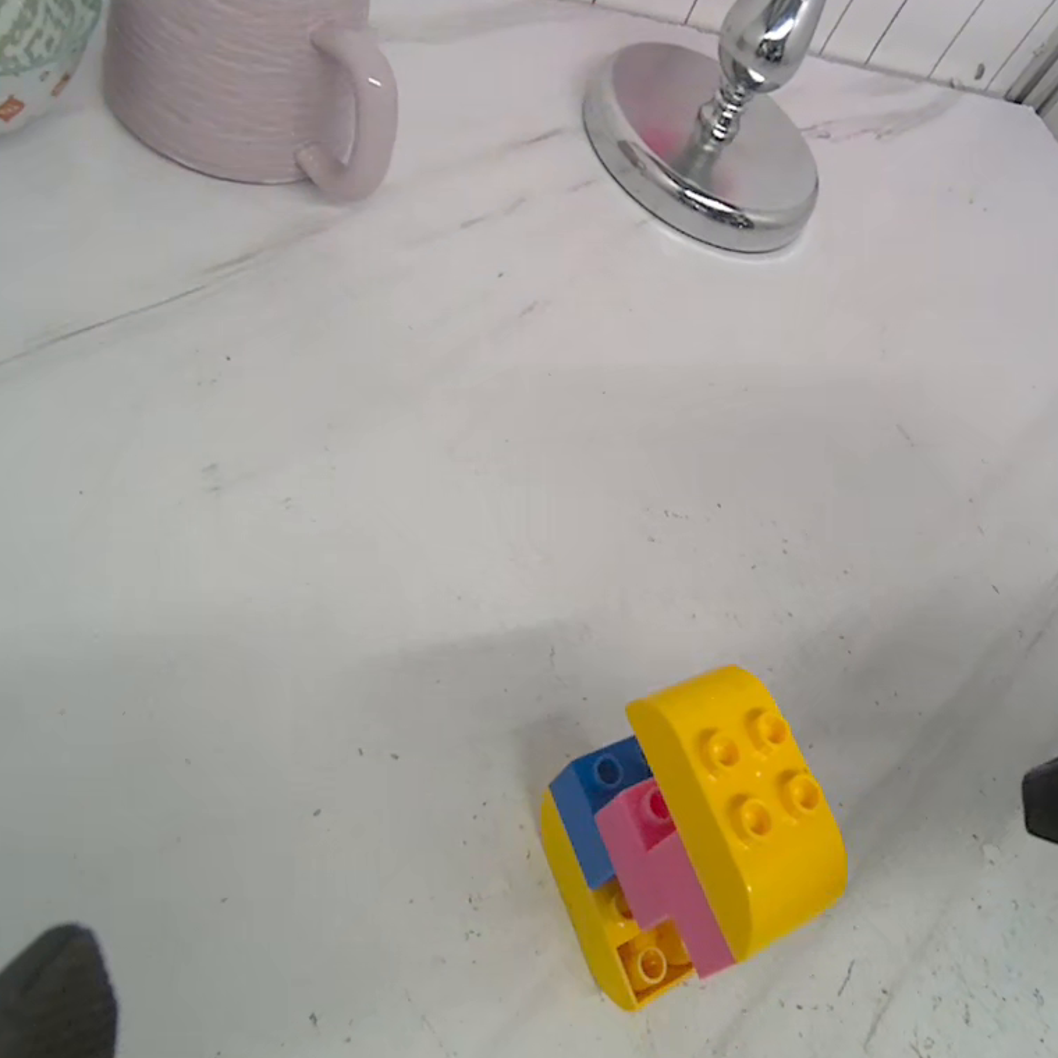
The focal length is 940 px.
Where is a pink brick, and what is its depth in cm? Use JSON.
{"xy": [656, 873], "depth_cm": 24.7}
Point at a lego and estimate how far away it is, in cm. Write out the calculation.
Location: (730, 769)
Endpoints: (679, 835), (813, 777)
Span in pixels = sqrt((813 - 679)**2 + (835 - 777)**2) = 146 px
Actual span ~ 3.7 cm
Distance from the camera = focal length * actual span / span in pixels = 940 * 3.7 / 146 = 23.8 cm
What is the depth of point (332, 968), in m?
0.25
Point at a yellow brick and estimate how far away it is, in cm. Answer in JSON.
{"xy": [636, 959], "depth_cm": 27.0}
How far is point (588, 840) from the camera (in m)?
0.27
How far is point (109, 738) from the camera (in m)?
0.26
